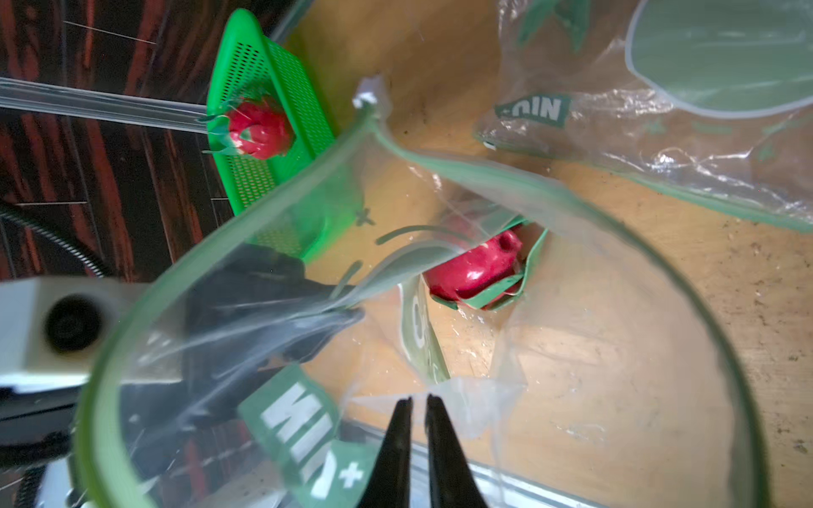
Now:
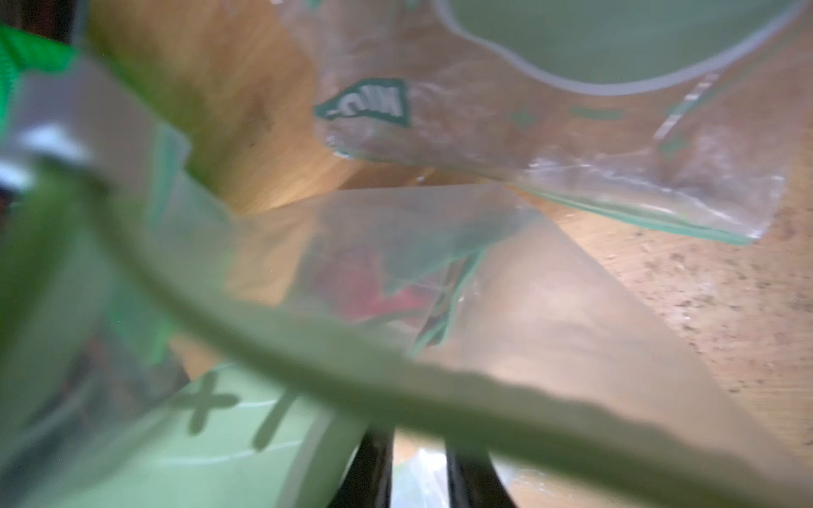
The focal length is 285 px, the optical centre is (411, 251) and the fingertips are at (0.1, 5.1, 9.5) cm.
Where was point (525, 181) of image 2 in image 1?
[644, 173]
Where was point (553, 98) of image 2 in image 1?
[681, 117]
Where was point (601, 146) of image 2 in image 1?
[710, 152]
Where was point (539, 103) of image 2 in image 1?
[670, 120]
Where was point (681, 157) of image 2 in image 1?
[769, 162]
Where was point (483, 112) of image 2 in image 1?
[625, 122]
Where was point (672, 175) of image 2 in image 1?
[759, 175]
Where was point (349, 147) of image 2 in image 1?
[498, 139]
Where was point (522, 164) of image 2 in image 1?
[646, 160]
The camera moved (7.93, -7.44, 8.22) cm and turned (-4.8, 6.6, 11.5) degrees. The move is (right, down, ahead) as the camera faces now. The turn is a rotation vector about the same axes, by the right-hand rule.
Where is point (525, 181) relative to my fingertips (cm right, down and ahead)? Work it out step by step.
Same point in image 1: (644, 173)
Lens distortion: small
Without the rotation = (644, 173) rotated by (4.8, -6.6, -11.5) degrees = (579, 114)
Parallax in y = 114 - 181 = -67 px
Pixels from centre = 114 - 251 = -137 px
Depth = (focal length · move down - pixels from centre · move ahead) / parallax = (285 · (-7.44) - (-137) · 8.22) / (-67) = (-2120.4 - (-1126.14)) / (-67) = -994.26 / (-67) = 14.8 cm
Right of the camera ≈ 5.9 cm
Down from the camera ≈ -3.4 cm
Offset = (right, down, depth) - fingertips = (5.9, -3.4, 14.8) - (0.1, 5.1, 9.5) = (5.8, -8.5, 5.3) cm
Is that point where the fingertips would close? no
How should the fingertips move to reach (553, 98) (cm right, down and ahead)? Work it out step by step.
Same point in image 1: (681, 117)
Lens distortion: small
Without the rotation = (681, 117) rotated by (4.8, -6.6, -11.5) degrees = (604, 54)
Parallax in x = 604 - 553 = 51 px
Pixels from centre = 604 - 411 = 193 px
Depth = (focal length · move right - pixels from centre · move ahead) / parallax = (285 · 7.93 - 193 · 8.22) / 51 = (2260.05 - 1586.46) / 51 = 673.59 / 51 = 13.2 cm
Right of the camera ≈ 6.5 cm
Down from the camera ≈ -6.7 cm
Offset = (right, down, depth) - fingertips = (6.5, -6.7, 13.2) - (0.1, 5.1, 9.5) = (6.4, -11.8, 3.7) cm
Is that point where the fingertips would close? no
